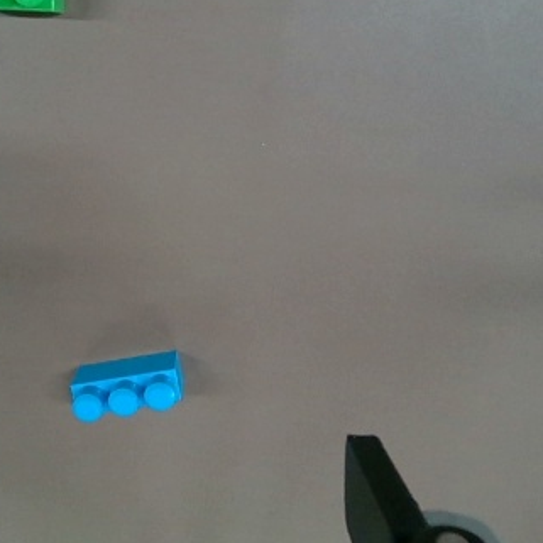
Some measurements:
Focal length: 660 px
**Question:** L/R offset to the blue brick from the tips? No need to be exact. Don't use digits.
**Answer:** left five centimetres

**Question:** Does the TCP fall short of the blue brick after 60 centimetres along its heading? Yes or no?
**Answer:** no

